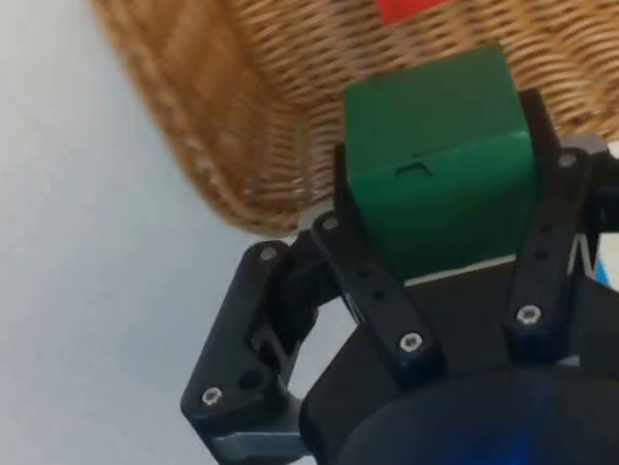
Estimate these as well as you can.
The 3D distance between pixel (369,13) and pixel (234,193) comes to 9.4 cm.
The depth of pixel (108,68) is 37.4 cm.
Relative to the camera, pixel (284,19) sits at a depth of 34.4 cm.
